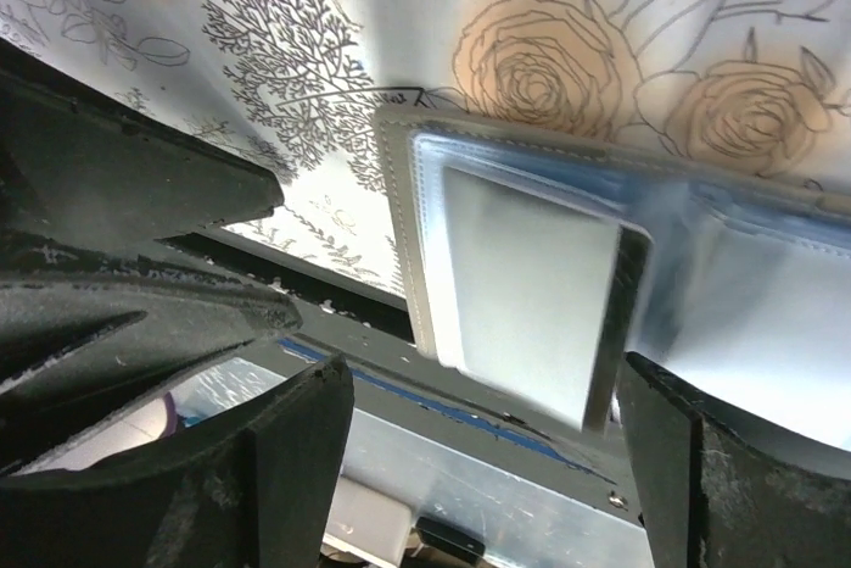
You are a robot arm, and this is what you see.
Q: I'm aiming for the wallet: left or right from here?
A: right
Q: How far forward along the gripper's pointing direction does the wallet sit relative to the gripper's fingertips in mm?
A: about 13mm
